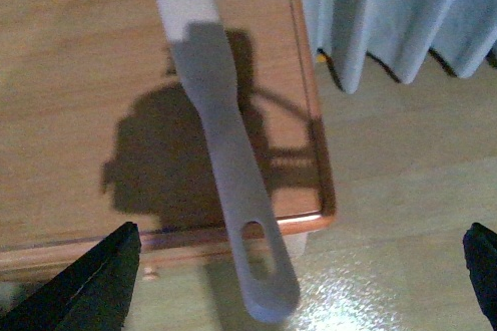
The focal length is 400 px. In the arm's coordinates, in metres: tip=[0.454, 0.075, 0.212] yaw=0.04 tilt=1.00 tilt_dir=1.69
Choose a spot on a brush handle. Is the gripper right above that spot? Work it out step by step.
Brush handle: at (246, 204)
Spot straight below the gripper: (305, 283)
Error right in the image ~ -0.027 m
Error up in the image ~ 0.038 m
Image right, in the arm's axes = (cos(yaw), sin(yaw)) = (cos(0.04), sin(0.04)) = (0.999, 0.040)
Image up, in the arm's axes = (-sin(yaw), cos(yaw)) = (-0.040, 0.999)
Move = error right * image right + error up * image up = -0.027 * (0.999, 0.040) + 0.038 * (-0.040, 0.999) = (-0.028, 0.037) m
Goal = tip + move = (0.454, 0.075) + (-0.028, 0.037) = (0.426, 0.112) m
Distance to move = sqrt((-0.028)**2 + 0.037**2) = 0.046 m
Lined up (within 0.02 m)? 0.046 >= 0.02, so no
